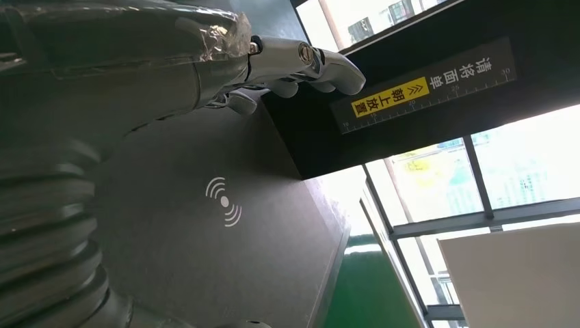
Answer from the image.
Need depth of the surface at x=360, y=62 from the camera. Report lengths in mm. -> 360 mm
